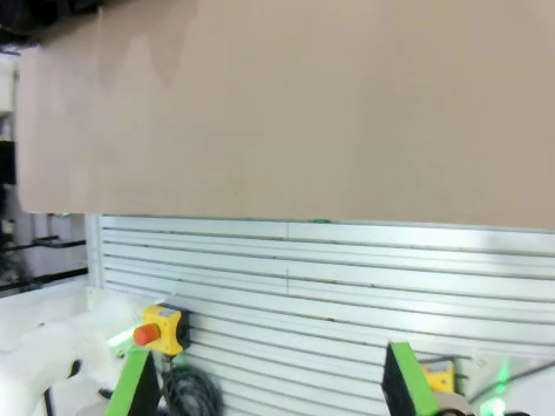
Let me know the depth of the surface at <203, 415>.
A. 0.748 m
B. 1.457 m
Answer: A. 0.748 m
whether the surface at <255, 389> is farther from the viewer than the surface at <433, 198>
A. Yes
B. No
Answer: A. Yes
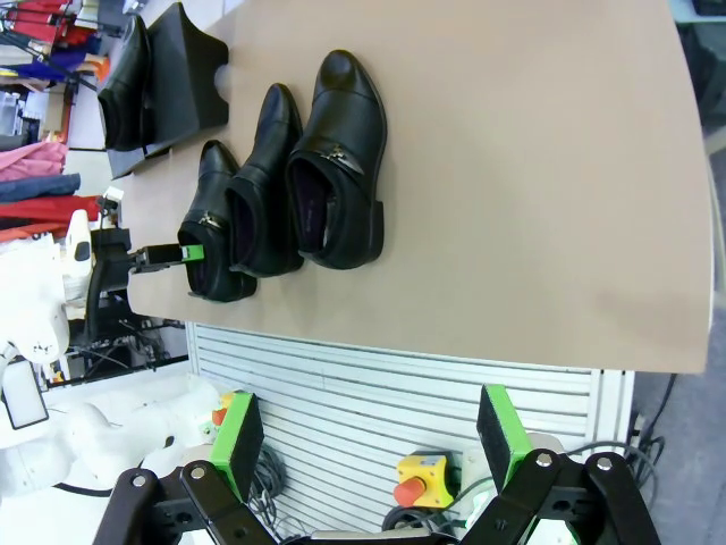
Let me know the depth of the surface at <666, 469>.
A. 0.590 m
B. 0.946 m
Answer: B. 0.946 m
whether the surface at <660, 361> is farther from the viewer than the surface at <361, 64>
A. No
B. Yes
Answer: A. No
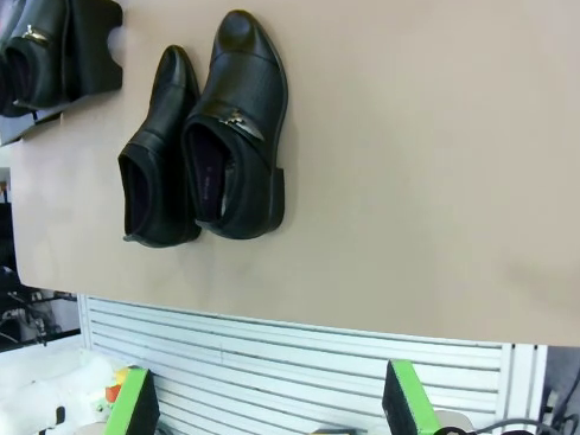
Let me know the depth of the surface at <128, 247>.
A. 1.331 m
B. 0.323 m
C. 0.656 m
D. 2.701 m
Answer: C. 0.656 m
whether the surface at <461, 400> is farther from the viewer than the surface at <90, 77>
A. Yes
B. No
Answer: B. No
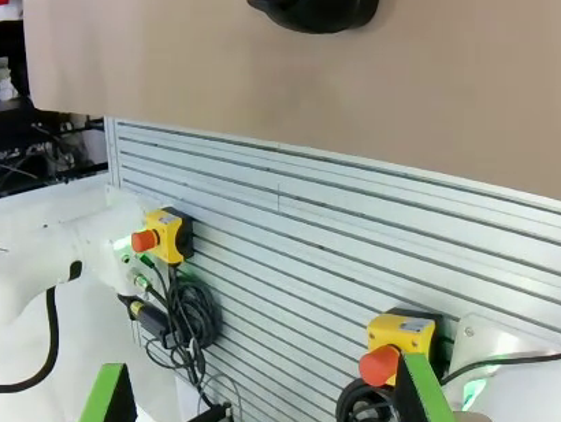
Let me know the depth of the surface at <208, 187>.
A. 0.412 m
B. 0.807 m
Answer: B. 0.807 m
whether the surface at <19, 308> is farther from the viewer than the surface at <181, 336>
A. Yes
B. No
Answer: B. No
